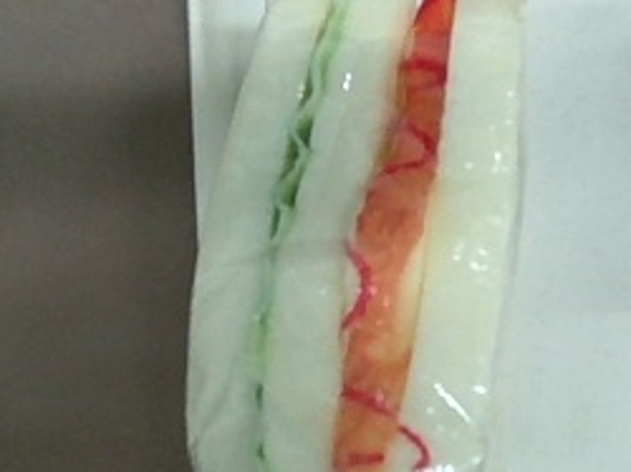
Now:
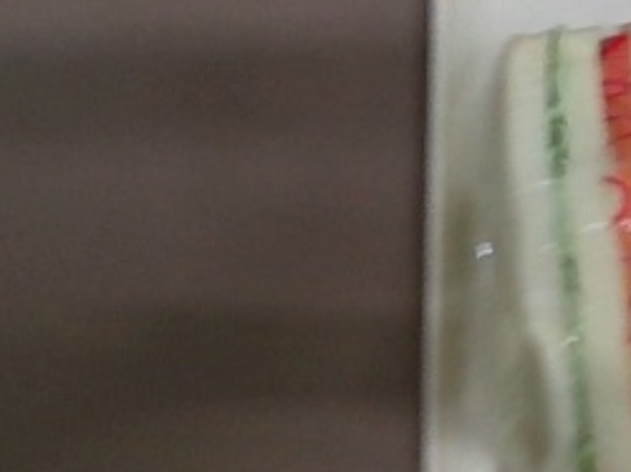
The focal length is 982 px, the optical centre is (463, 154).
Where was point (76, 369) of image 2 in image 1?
out of view
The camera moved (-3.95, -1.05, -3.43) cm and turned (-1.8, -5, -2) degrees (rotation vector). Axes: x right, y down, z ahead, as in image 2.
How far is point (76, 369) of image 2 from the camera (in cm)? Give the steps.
Same point in image 1: out of view, so can't triangulate
Estimated depth: about 33.1 cm
